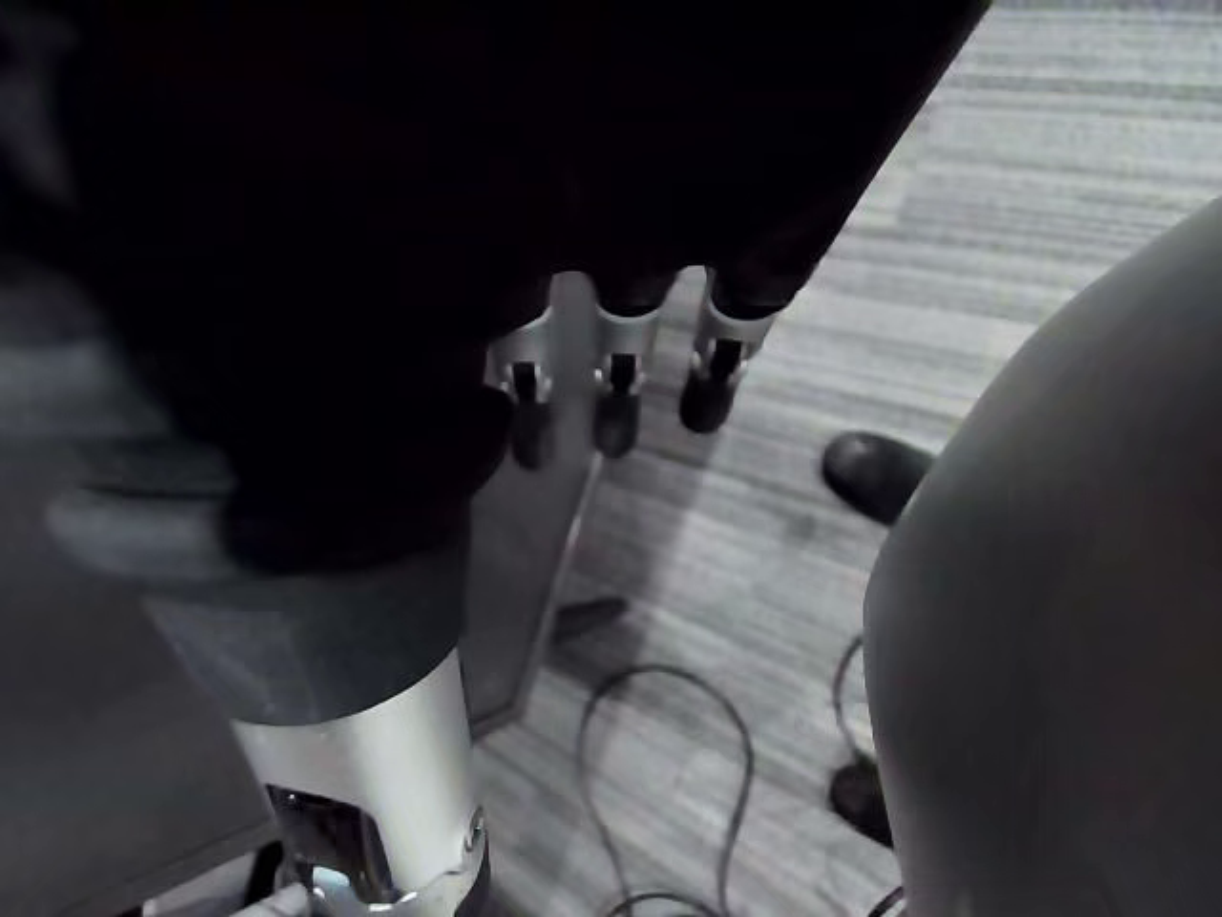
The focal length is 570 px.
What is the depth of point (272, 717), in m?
0.091
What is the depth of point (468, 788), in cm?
13.9
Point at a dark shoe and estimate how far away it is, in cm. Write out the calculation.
Location: (871, 469)
Endpoints: (849, 503), (890, 439)
Apparent size = √((890 − 849)² + (503 − 439)²) = 76 px
Actual size ≈ 6.9 cm
Distance from the camera = focal length × actual size ÷ apparent size = 570 × 6.9 ÷ 76 = 51.8 cm
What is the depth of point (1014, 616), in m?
0.121
